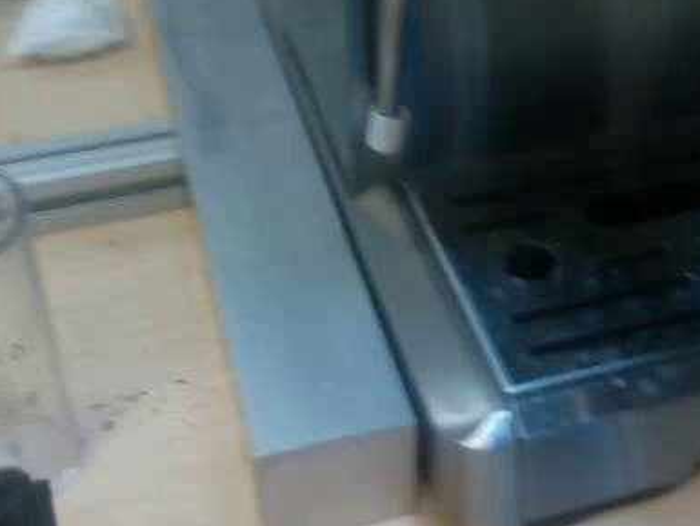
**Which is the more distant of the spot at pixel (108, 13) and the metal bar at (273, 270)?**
The spot at pixel (108, 13).

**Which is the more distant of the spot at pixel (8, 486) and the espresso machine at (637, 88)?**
The espresso machine at (637, 88).

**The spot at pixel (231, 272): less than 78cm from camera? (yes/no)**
Yes.

